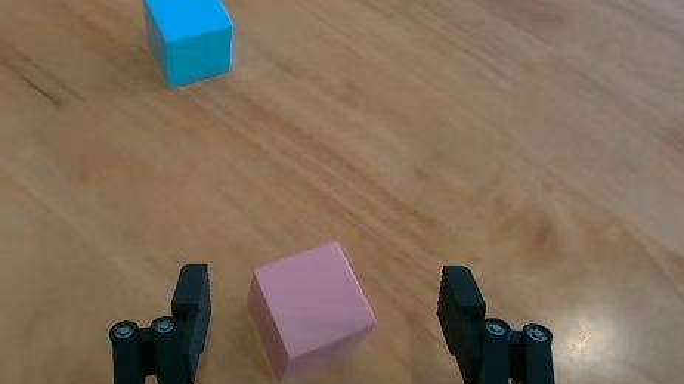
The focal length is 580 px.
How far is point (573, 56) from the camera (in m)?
0.300
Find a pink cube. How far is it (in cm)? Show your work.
Pixel: (312, 306)
Endpoints: (283, 259), (328, 350)
Apparent size = √((328 - 283)² + (350 - 259)²) = 102 px
Actual size ≈ 3.0 cm
Distance = focal length × actual size / apparent size = 580 × 3.0 / 102 = 17.1 cm
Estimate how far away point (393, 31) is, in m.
0.295
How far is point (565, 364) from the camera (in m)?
0.206
